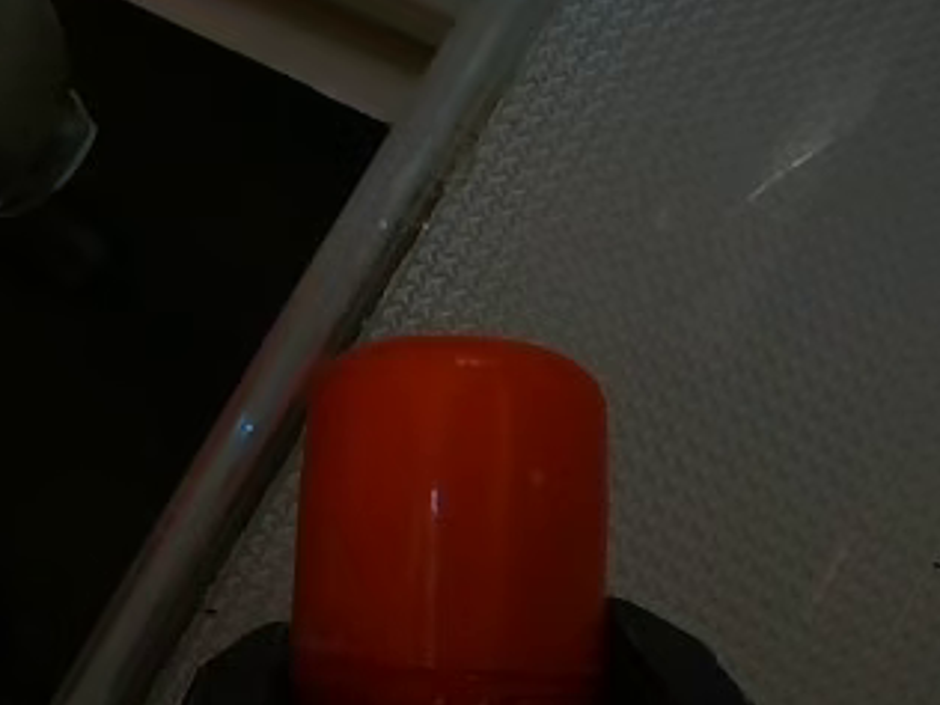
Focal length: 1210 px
Hey, how wide's the small red-orange cap at (x=450, y=513)? I need it in cm.
=> 2.4 centimetres.
Depth of the small red-orange cap at (x=450, y=513) from the viewer? I need it in cm.
=> 9.0 centimetres.
